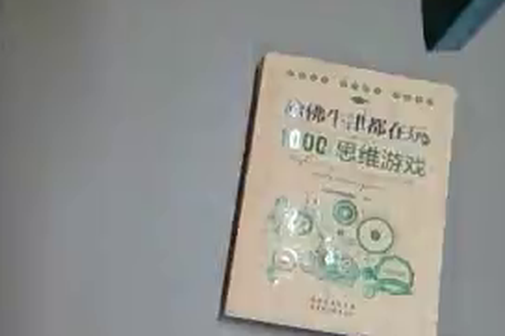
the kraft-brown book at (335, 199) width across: 17.3 centimetres
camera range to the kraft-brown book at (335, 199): 59.3 centimetres
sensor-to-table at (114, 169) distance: 60.3 centimetres
